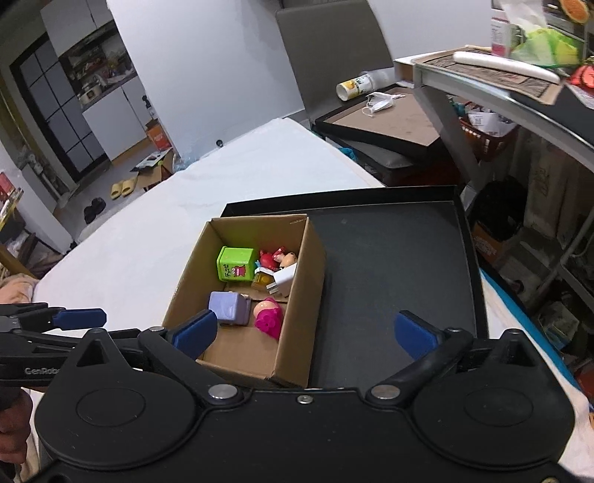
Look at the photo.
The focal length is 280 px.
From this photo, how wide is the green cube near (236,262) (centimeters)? 5.8 cm
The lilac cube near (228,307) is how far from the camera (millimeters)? 342 mm
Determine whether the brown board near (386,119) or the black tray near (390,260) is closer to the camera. The black tray
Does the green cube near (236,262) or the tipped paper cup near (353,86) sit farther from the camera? The tipped paper cup
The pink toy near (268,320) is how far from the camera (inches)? 12.2 in
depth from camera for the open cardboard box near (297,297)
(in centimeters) 28.6 cm
